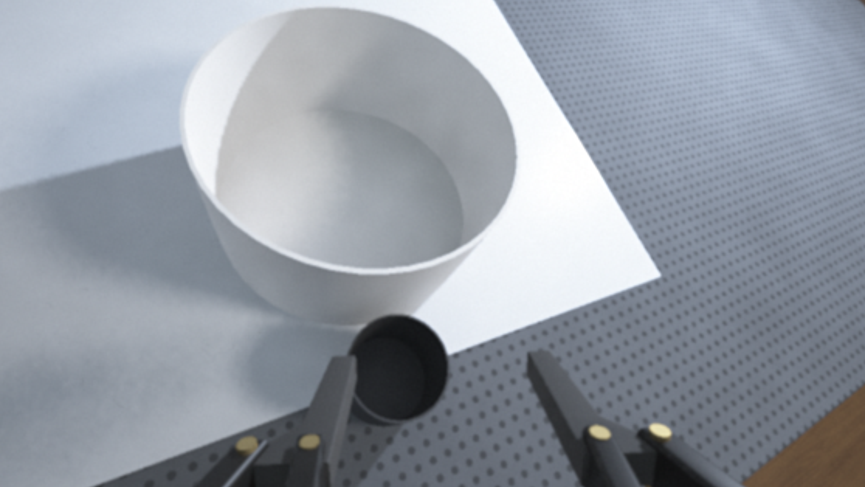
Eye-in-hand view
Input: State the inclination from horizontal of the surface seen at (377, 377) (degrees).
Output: approx. 0°
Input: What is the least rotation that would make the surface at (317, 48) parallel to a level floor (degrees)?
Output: approx. 90°
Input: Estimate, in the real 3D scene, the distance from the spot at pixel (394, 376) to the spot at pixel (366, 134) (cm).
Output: approx. 17.5 cm
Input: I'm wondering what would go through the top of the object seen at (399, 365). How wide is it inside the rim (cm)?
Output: approx. 4.9 cm
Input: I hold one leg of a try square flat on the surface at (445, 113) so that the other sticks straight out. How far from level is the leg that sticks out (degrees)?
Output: approx. 1°
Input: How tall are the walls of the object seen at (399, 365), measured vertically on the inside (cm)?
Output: approx. 4.4 cm
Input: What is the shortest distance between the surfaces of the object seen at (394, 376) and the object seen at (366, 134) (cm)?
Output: approx. 0.7 cm
